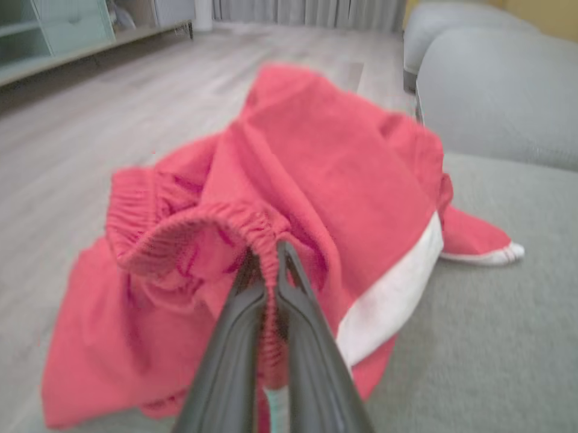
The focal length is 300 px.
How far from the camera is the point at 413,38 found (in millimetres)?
1617

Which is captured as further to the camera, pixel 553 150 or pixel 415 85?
pixel 415 85

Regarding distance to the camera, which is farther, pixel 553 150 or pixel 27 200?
pixel 27 200

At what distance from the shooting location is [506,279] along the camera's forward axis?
202 mm

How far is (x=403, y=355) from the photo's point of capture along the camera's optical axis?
16.2 cm

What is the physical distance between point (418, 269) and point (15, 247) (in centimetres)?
95.2

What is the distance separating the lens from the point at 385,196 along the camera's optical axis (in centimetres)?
15.3

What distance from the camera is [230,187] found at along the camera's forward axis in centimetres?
13.6

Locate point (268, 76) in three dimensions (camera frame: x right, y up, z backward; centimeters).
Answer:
(-1.1, 7.5, -15.9)

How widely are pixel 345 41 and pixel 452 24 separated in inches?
55.04

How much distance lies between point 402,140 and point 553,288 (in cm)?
14.1

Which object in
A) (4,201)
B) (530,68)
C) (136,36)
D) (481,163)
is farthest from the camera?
(136,36)

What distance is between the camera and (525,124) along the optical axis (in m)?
0.52

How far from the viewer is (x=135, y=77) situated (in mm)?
1733

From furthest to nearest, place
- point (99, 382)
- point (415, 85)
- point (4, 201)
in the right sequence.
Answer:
point (415, 85)
point (4, 201)
point (99, 382)

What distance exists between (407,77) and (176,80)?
4.302ft

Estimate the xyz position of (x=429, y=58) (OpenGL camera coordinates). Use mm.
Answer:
(573, 646, -1242)

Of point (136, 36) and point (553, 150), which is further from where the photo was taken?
point (136, 36)

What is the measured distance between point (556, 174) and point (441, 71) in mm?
848

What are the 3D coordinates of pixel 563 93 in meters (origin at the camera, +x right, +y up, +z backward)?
(0.533, 0.239, -0.584)

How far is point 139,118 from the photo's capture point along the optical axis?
1306 millimetres

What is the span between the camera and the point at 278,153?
148 millimetres

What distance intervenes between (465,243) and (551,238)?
92 millimetres
